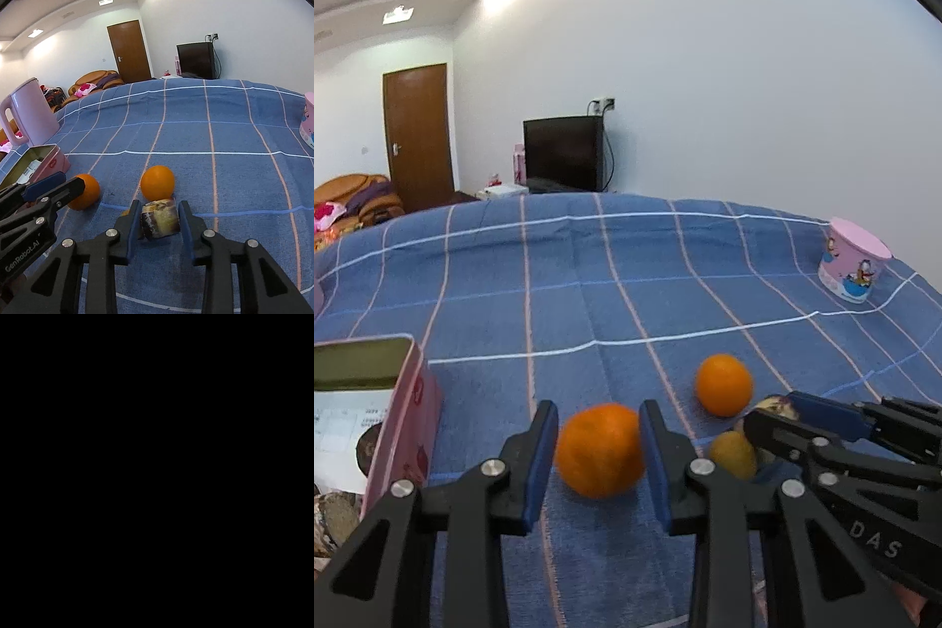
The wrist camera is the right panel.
Q: Could you estimate how far the pink tin at (404, 390) is from the camera?
Options: 20 cm | 34 cm | 58 cm | 12 cm
A: 12 cm
Q: Estimate depth: point (425, 429).
Options: 13 cm | 35 cm | 22 cm | 57 cm
A: 13 cm
Q: Is point (579, 218) less than 20 cm from the camera?
Options: Yes | No
A: No
Q: quick check: point (439, 382) or point (582, 522) closer to cam?
Options: point (582, 522) | point (439, 382)
A: point (582, 522)
Q: How far does point (842, 361) lie from the point of view of this shot?
Options: 42 cm | 23 cm
A: 23 cm
Q: Compute the depth of point (356, 365) in camera coordinates.
Options: 30 cm | 15 cm
A: 15 cm
Q: How much distance separates the camera from point (436, 188)?
Options: 1384 cm | 675 cm | 329 cm | 160 cm
A: 329 cm
